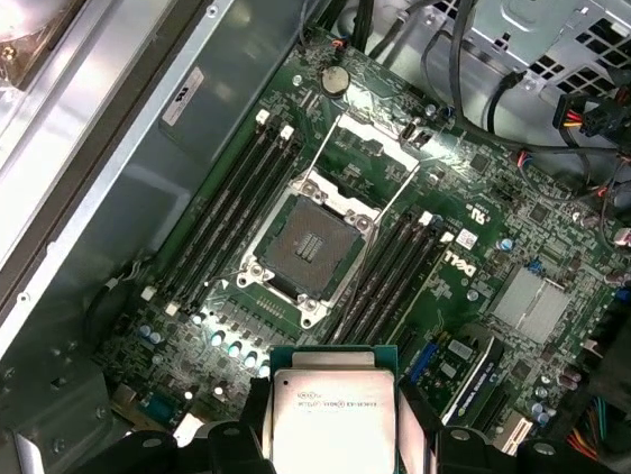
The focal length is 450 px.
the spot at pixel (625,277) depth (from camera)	32.1 cm
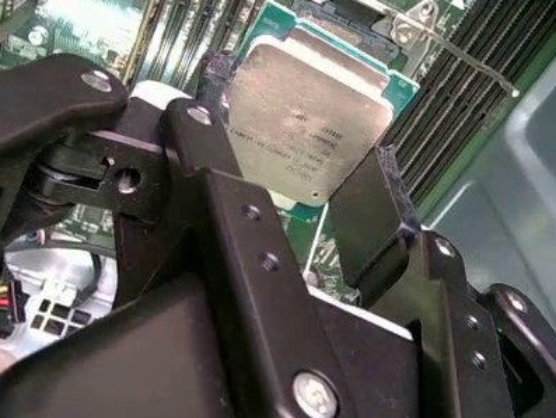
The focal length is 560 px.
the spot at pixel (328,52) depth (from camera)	13.8 cm
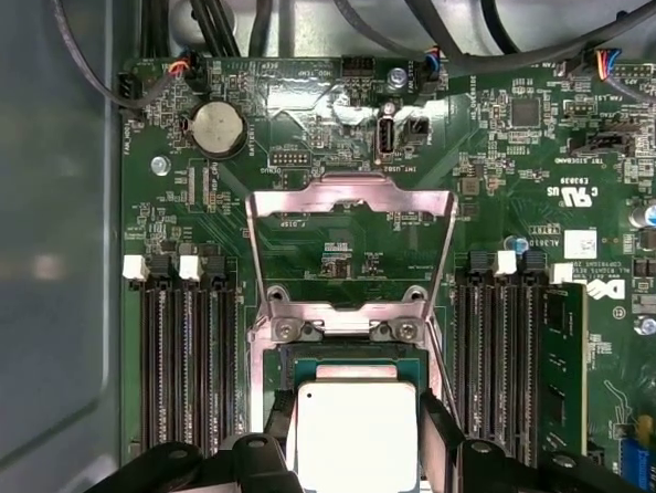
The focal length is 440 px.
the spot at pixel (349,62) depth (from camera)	17.3 cm
